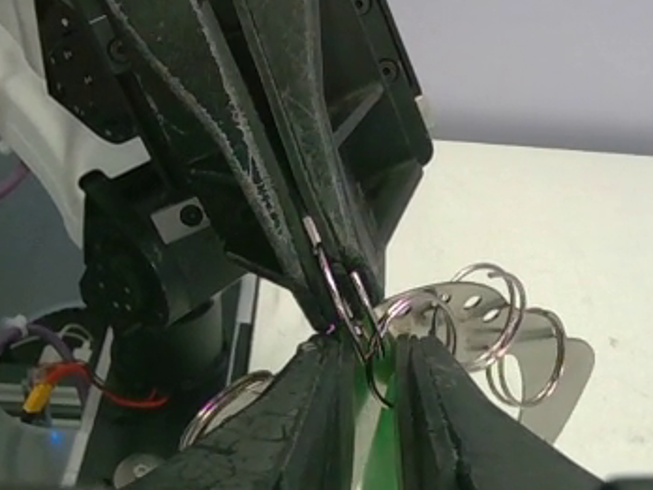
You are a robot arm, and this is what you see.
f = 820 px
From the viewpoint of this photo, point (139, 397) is 47.7 cm away.
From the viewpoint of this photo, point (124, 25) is 17.4 cm away.
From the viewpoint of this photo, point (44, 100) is 42.4 cm away.
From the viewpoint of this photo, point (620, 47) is 66.3 cm away.
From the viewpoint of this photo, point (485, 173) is 67.5 cm away.
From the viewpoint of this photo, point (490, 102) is 70.4 cm away.
